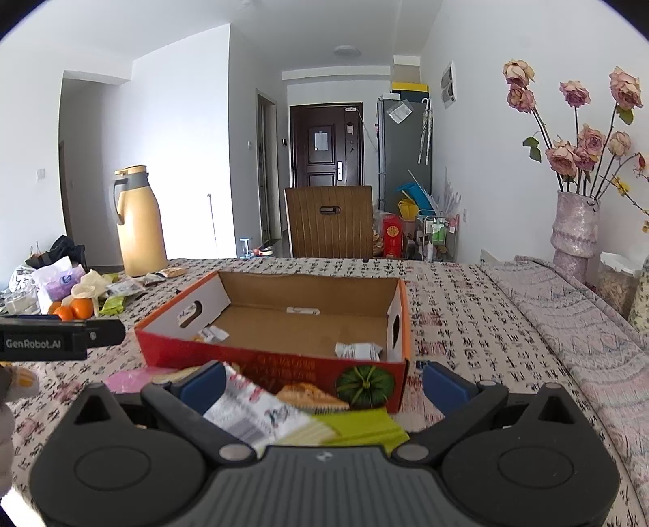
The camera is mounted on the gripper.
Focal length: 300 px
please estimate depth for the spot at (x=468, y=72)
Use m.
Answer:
The spot at (x=468, y=72) sits about 1.37m away.
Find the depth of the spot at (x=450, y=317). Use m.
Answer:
Depth: 0.49m.
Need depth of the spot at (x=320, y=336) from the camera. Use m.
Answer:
That's 0.44m.
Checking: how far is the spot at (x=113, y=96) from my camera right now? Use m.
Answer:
2.35m from the camera.
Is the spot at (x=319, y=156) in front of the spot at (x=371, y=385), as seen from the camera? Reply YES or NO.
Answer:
NO
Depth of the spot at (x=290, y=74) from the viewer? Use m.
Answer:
The spot at (x=290, y=74) sits about 3.74m away.
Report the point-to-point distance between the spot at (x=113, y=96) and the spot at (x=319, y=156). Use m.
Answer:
Best guess: 3.28m.
